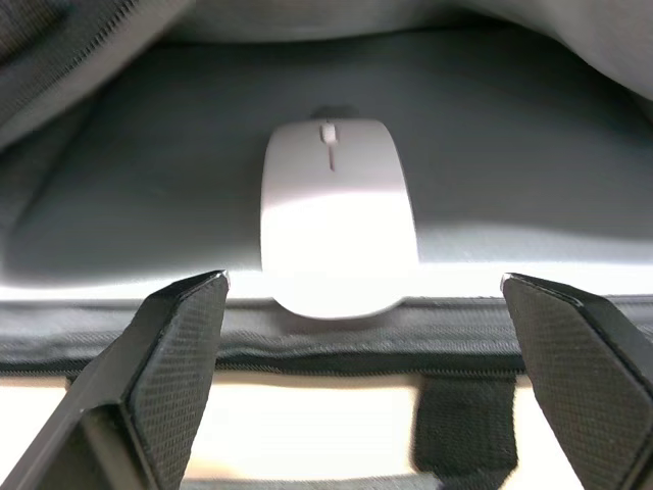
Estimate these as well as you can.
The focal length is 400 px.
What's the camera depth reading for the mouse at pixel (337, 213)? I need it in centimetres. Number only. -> 13.4
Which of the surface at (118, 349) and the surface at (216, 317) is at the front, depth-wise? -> surface at (118, 349)
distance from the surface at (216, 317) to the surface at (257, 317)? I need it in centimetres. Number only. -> 4.5
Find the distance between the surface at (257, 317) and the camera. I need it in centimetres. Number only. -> 13.7
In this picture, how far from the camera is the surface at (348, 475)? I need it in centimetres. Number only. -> 12.8
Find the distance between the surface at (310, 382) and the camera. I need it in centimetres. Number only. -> 14.2
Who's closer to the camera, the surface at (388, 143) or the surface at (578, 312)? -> surface at (578, 312)
